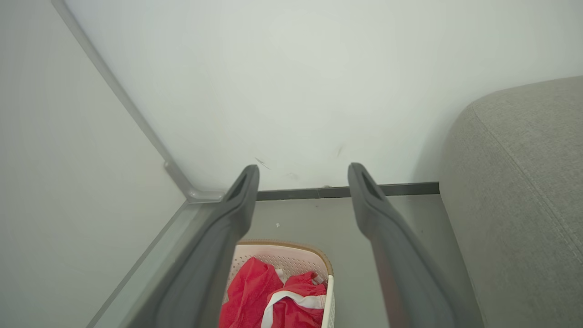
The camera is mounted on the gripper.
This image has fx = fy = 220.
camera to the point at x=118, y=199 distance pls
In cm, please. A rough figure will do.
65
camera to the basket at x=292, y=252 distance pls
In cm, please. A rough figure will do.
50
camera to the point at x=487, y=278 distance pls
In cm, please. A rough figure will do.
30
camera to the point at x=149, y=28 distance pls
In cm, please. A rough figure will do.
54
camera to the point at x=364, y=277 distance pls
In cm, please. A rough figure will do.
54
